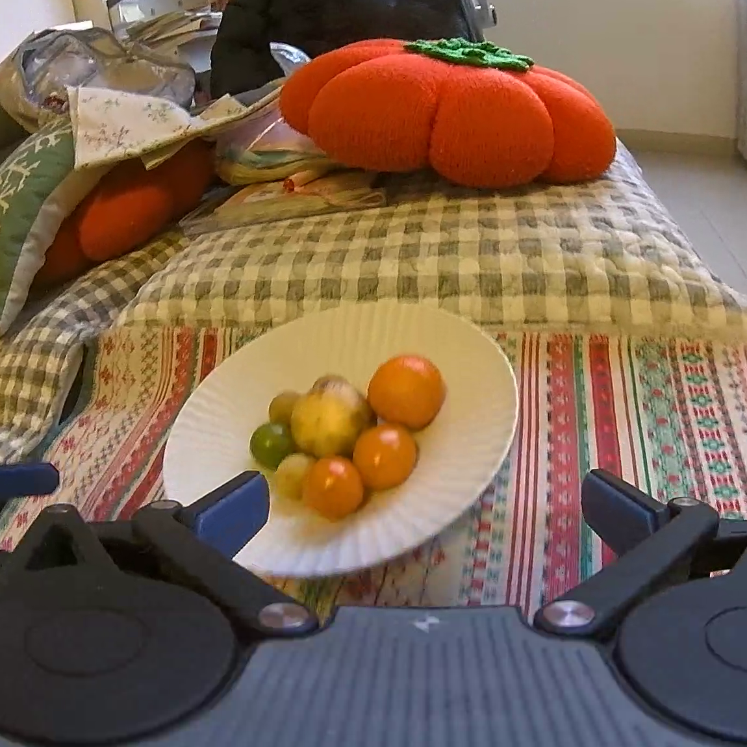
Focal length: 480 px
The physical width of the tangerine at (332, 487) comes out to 0.030 m.
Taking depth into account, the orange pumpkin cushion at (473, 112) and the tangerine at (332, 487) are 0.332 m apart.
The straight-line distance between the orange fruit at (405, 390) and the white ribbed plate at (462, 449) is 0.046 m.
